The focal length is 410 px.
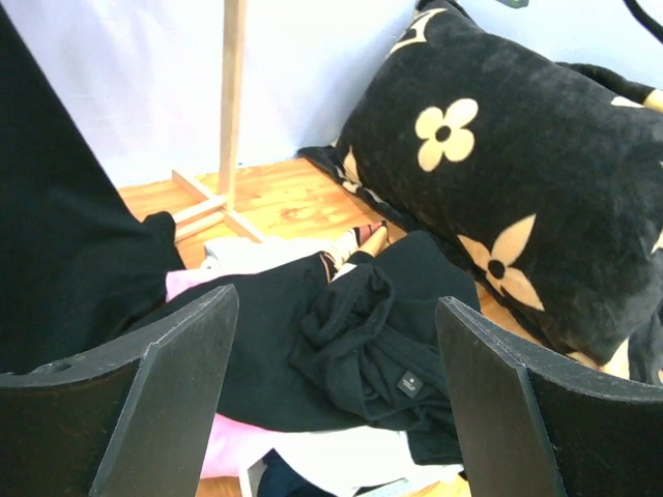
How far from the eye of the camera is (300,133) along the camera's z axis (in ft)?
2.781

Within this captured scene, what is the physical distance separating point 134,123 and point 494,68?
55.9 cm

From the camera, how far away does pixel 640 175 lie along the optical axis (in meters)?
0.473

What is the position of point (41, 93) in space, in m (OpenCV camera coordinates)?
(-0.288, -0.154, 0.389)

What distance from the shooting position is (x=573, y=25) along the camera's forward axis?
2.201 feet

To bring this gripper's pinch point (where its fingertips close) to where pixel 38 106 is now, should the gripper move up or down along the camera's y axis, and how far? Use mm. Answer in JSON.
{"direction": "up", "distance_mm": 161}

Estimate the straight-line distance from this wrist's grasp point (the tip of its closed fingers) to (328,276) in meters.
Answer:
0.226

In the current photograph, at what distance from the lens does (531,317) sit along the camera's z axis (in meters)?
0.587

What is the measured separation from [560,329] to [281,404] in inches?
16.79

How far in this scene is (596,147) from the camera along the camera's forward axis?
49.8 centimetres

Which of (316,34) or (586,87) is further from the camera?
(316,34)

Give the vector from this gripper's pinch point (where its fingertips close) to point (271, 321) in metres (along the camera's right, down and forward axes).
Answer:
(-0.053, 0.038, 0.180)

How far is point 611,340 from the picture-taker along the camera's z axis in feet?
1.711

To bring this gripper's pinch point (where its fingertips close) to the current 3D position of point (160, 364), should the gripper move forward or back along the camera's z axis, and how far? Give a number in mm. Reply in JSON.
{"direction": "back", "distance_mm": 62}

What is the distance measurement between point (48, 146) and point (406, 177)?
0.484m

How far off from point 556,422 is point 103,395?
0.076m

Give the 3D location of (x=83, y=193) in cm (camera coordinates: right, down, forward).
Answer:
(-29.2, -6.8, 45.9)

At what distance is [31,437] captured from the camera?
55mm

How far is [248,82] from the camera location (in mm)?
703

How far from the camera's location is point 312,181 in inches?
31.15

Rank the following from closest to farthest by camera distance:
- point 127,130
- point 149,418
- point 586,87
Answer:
point 149,418 < point 586,87 < point 127,130

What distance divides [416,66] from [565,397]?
68.6 cm

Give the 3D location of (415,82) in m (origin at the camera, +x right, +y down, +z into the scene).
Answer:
(0.126, -0.275, 0.651)

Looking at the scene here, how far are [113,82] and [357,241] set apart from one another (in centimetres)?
44.7

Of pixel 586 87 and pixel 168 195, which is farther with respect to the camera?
pixel 168 195

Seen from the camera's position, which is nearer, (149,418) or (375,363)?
(149,418)

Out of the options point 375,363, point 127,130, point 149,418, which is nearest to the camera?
point 149,418
